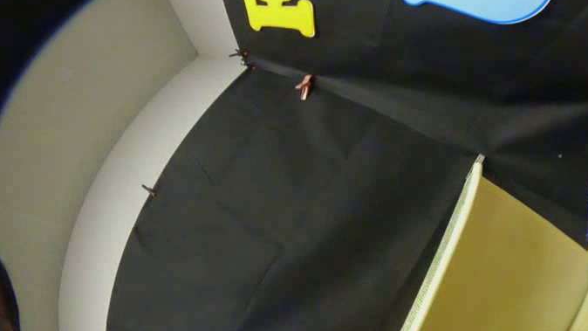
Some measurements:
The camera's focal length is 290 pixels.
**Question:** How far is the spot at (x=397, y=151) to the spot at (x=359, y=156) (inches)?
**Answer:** 5.4

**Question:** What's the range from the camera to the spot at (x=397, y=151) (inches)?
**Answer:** 38.7

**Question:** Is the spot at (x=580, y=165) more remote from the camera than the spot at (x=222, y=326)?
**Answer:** nope

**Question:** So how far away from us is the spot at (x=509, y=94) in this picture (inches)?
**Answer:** 25.5

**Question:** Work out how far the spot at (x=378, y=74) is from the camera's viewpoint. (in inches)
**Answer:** 38.0

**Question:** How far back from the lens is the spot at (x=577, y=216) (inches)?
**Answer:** 23.5

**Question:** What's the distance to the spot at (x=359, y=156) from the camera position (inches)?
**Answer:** 40.2

